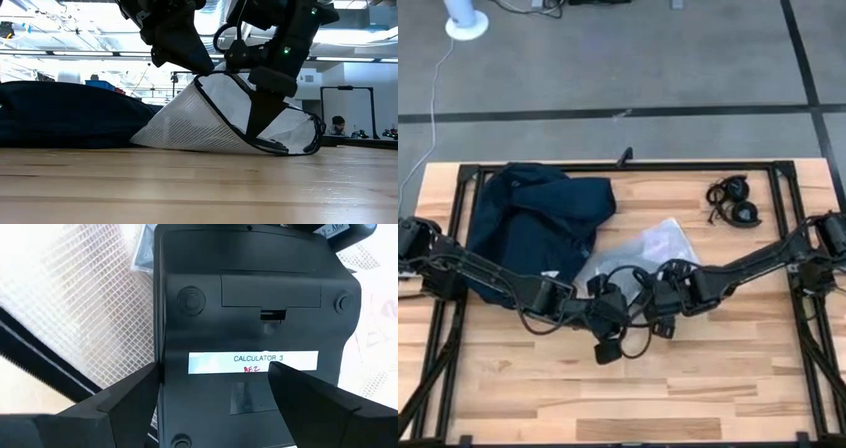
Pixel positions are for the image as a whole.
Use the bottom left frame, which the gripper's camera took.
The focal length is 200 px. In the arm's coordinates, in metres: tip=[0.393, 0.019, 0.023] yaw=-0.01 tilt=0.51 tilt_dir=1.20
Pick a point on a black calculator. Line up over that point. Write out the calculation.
Black calculator: at (249, 348)
Spot straight below the gripper: (217, 370)
Offset right in the image ≈ 0.015 m
Offset up in the image ≈ 0.012 m
Image right, in the arm's axes = (cos(yaw), sin(yaw)) = (cos(-0.01), sin(-0.01)) = (1.000, -0.010)
Image up, in the arm's axes = (-sin(yaw), cos(yaw)) = (0.010, 1.000)
Move = offset right × image right + offset up × image up = 0.015 × (1.000, -0.010) + 0.012 × (0.010, 1.000) = (0.015, 0.012) m
Goal = tip + move = (0.393, 0.019) + (0.015, 0.012) = (0.408, 0.031) m
Distance to move = √(0.015² + 0.012²) = 0.019 m
Lined up already (within 0.02 m)? 0.019 < 0.02, so yes
